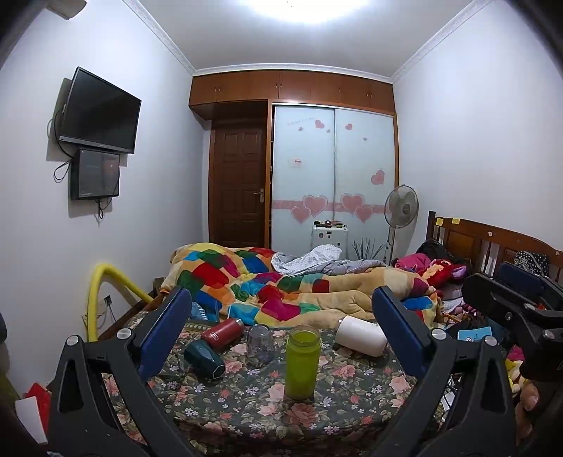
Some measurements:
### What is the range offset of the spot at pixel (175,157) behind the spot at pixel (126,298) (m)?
0.81 meters

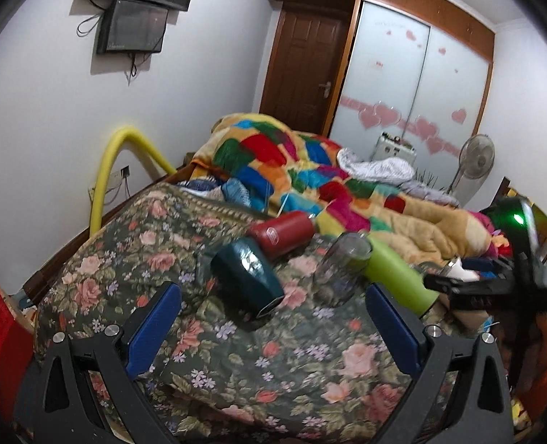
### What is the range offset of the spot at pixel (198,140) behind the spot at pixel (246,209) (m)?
1.18 meters

